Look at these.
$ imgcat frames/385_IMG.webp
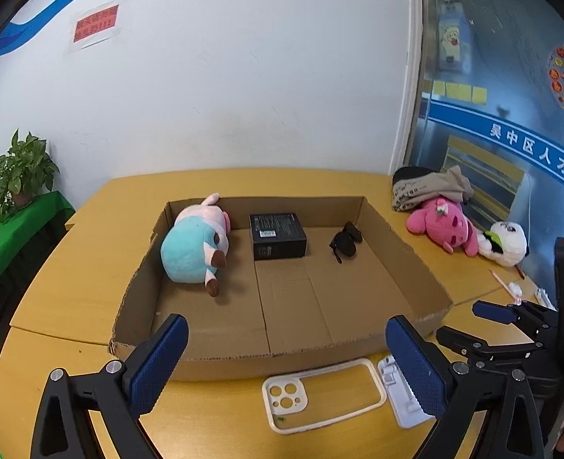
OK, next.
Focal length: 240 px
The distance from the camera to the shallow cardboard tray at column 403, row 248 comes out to 38.5 cm.
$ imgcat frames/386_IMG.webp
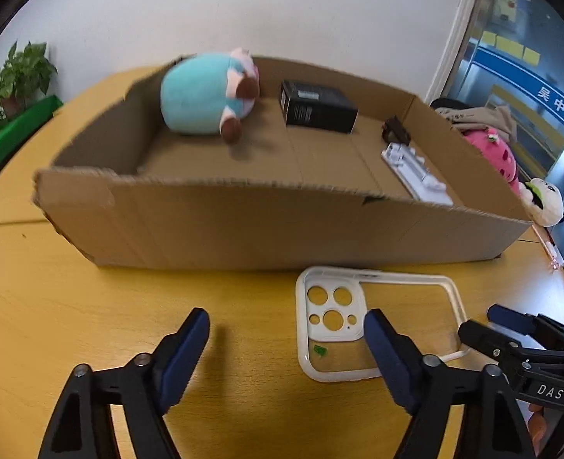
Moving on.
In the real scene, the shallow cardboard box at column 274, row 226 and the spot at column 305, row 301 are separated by 5.6 cm, point to point.
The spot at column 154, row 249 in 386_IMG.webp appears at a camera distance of 11.7 cm.
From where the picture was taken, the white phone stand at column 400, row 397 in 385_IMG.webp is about 20.7 cm away.
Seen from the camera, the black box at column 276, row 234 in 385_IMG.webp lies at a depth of 43.3 cm.
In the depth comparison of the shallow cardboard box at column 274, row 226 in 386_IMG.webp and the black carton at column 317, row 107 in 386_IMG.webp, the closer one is the shallow cardboard box.
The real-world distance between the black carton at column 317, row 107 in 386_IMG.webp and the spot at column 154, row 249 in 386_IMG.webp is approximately 26.9 cm.
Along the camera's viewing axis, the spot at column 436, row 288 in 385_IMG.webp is 30.0 cm out.
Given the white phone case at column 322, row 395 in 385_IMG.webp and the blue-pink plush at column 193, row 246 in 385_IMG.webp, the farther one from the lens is the blue-pink plush.
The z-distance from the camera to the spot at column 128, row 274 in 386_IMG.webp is 13.5 cm.
